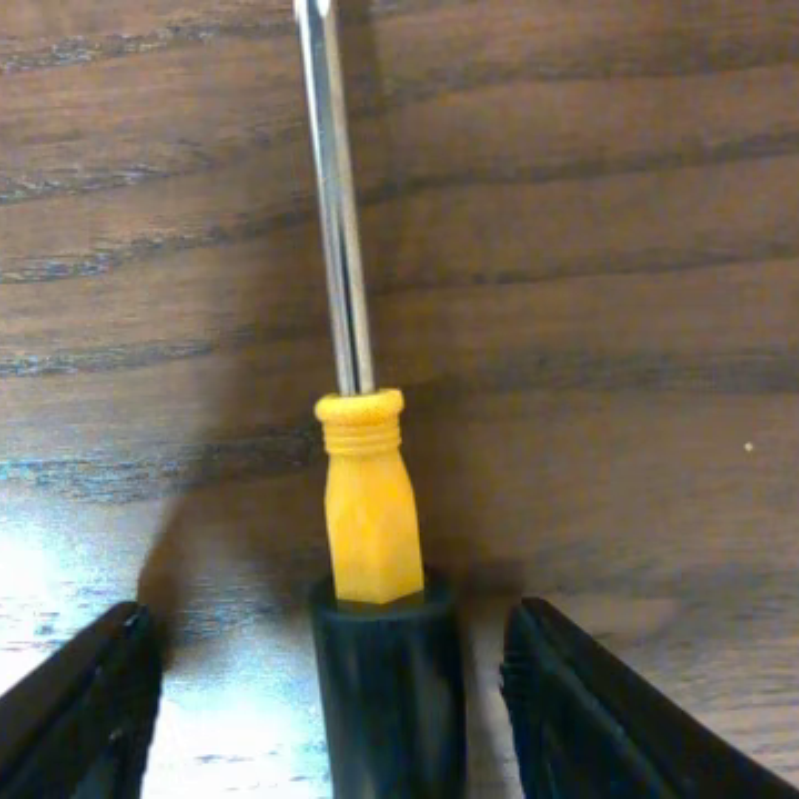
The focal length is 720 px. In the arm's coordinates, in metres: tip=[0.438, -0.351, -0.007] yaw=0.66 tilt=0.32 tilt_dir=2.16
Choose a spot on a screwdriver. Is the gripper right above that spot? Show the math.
Screwdriver: at (382, 602)
Spot straight below the gripper: (318, 660)
Error right in the image ≈ 0.007 m
Error up in the image ≈ 0.012 m
Image right, in the arm's axes = (cos(yaw), sin(yaw)) = (cos(0.66), sin(0.66)) = (0.790, 0.613)
Image up, in the arm's axes = (-sin(yaw), cos(yaw)) = (-0.613, 0.790)
Move = error right × image right + error up × image up = 0.007 × (0.790, 0.613) + 0.012 × (-0.613, 0.790) = (-0.002, 0.014) m
New position = tip + move = (0.438, -0.351) + (-0.002, 0.014) = (0.436, -0.337) m
Length of the move = √((-0.002)² + 0.014²) = 0.014 m
Lined up (within 0.02 m)? 0.014 < 0.02, so yes
